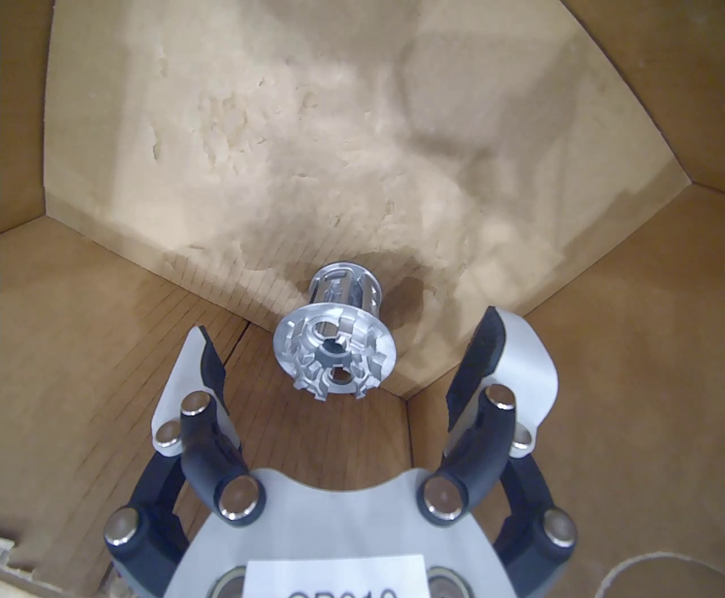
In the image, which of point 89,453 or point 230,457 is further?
point 89,453

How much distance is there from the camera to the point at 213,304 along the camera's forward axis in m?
0.180

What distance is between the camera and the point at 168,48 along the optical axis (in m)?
0.107

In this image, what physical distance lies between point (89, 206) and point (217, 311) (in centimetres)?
9.4

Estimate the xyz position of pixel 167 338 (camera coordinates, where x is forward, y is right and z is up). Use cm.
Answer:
(14.9, -10.4, -2.3)

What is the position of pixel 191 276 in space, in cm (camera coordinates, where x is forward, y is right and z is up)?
(17.1, -10.5, 1.3)

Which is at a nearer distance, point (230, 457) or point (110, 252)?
point (230, 457)

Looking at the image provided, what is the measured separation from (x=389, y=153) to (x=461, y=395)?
10.7 centimetres

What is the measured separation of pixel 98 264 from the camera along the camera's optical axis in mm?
153

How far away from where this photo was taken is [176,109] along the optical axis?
4.73 inches

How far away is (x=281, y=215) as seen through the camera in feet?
0.478

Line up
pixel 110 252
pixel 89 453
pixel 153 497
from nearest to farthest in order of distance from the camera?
pixel 153 497 < pixel 89 453 < pixel 110 252

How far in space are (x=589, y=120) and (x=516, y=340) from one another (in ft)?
0.357

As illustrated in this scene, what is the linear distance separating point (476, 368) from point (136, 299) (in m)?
0.178

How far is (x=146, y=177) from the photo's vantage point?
0.456 ft

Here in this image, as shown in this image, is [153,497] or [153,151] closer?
[153,497]

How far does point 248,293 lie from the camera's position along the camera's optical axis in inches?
6.91

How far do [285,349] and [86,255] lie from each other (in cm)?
13.8

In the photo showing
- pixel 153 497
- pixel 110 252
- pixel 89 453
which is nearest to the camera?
pixel 153 497

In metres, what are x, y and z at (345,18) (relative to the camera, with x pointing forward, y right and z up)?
(0.099, -0.005, 0.108)

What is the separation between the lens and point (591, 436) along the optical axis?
109 mm

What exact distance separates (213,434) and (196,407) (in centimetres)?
1.1

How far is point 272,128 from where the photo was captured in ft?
0.403
